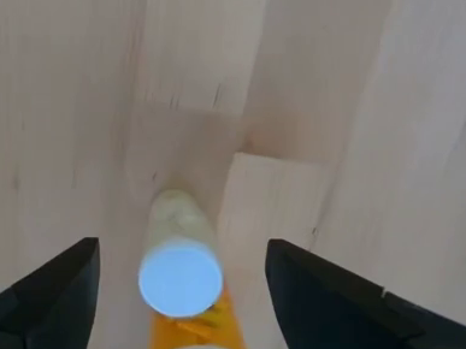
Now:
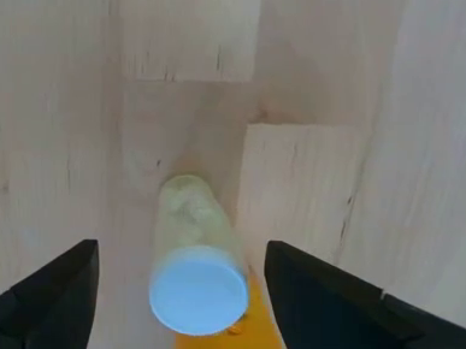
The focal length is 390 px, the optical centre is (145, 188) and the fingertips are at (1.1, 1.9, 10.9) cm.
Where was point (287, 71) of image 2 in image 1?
[271, 111]
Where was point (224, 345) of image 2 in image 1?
[195, 333]
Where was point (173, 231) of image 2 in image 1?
[162, 233]
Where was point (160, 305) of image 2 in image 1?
[148, 287]
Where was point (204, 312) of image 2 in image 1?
[183, 292]
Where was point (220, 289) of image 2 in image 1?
[201, 278]
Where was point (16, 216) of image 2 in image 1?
[21, 210]
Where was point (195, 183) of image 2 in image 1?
[184, 197]
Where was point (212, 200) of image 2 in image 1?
[198, 211]
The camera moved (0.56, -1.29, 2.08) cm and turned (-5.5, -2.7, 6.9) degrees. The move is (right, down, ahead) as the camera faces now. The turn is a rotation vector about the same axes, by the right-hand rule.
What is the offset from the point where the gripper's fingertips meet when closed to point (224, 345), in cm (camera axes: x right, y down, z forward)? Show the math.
Match in image 1: (195, 333)
Lens distortion: small
Without the rotation = (195, 333) rotated by (5.5, 2.7, -6.9) degrees = (227, 285)
Parallax in y = 285 − 345 = -60 px
Pixels from centre = 285 − 188 = 97 px
Depth = (focal length × move down − pixels from centre × move ahead) / parallax = (390 × (-1.29) − 97 × 2.08) / (-60) = (-503.1 − 201.76) / (-60) = -704.86 / (-60) = 11.7 cm
Right of the camera = (x − centre x) × depth / focal length = (224 − 145) × 11.7 / 390 = 2.4 cm
Down from the camera = (y − centre y) × depth / focal length = (345 − 188) × 11.7 / 390 = 4.7 cm
From the fingertips = (right, down, depth) − fingertips = (2.4, 4.7, 11.7) − (1.1, 1.9, 10.9) = (1.3, 2.8, 0.8) cm
Between the fingers? no
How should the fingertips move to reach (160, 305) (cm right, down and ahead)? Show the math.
Match in image 1: (148, 287)
Lens distortion: small
Without the rotation = (148, 287) rotated by (5.5, 2.7, -6.9) degrees = (176, 246)
Parallax in y = 246 − 305 = -59 px
Pixels from centre = 246 − 188 = 58 px
Depth = (focal length × move down − pixels from centre × move ahead) / parallax = (390 × (-1.29) − 58 × 2.08) / (-59) = (-503.1 − 120.64) / (-59) = -623.74 / (-59) = 10.6 cm
Right of the camera = (x − centre x) × depth / focal length = (160 − 145) × 10.6 / 390 = 0.4 cm
Down from the camera = (y − centre y) × depth / focal length = (305 − 188) × 10.6 / 390 = 3.2 cm
From the fingertips = (right, down, depth) − fingertips = (0.4, 3.2, 10.6) − (1.1, 1.9, 10.9) = (-0.7, 1.3, -0.3) cm
Between the fingers? maybe
